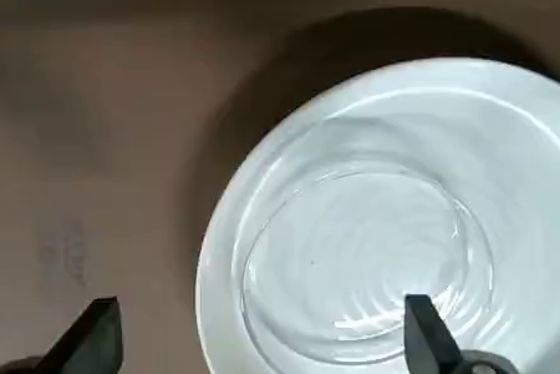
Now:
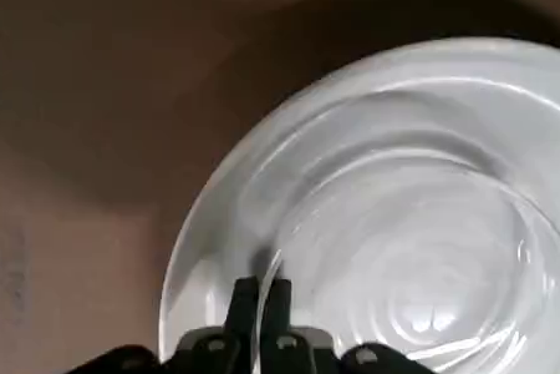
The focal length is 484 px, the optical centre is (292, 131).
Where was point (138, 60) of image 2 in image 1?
[172, 83]
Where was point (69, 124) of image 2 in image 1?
[117, 136]
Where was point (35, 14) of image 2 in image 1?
[88, 49]
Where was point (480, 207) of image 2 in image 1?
[457, 195]
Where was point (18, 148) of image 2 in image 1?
[76, 157]
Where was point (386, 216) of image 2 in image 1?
[378, 204]
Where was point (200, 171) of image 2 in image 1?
[224, 171]
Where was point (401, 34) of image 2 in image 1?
[386, 54]
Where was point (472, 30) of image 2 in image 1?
[445, 49]
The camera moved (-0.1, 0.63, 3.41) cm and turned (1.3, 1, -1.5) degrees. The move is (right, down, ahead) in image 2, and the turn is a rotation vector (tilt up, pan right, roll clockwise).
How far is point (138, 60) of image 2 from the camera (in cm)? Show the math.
Match in image 1: (172, 83)
Lens distortion: small
Corrected for the turn = (172, 83) rotated by (-1.3, -1, 1.5) degrees = (164, 91)
Disparity in y = 91 - 60 = 31 px
Pixels from centre = 91 - 131 = -40 px
Depth = (focal length * move down - pixels from centre * move ahead) / disparity = (484 * 0.63 - (-40) * 3.41) / 31 = (304.92 - (-136.4)) / 31 = 441.32 / 31 = 14.2 cm
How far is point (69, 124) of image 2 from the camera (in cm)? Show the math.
Match in image 1: (117, 136)
Lens distortion: small
Corrected for the turn = (117, 136) rotated by (-1.3, -1, 1.5) degrees = (107, 142)
Disparity in x = 107 - 69 = 38 px
Pixels from centre = 107 - 292 = -185 px
Depth = (focal length * move right - pixels from centre * move ahead) / disparity = (484 * (-0.1) - (-185) * 3.41) / 38 = (-48.4 - (-630.85)) / 38 = 582.45 / 38 = 15.3 cm
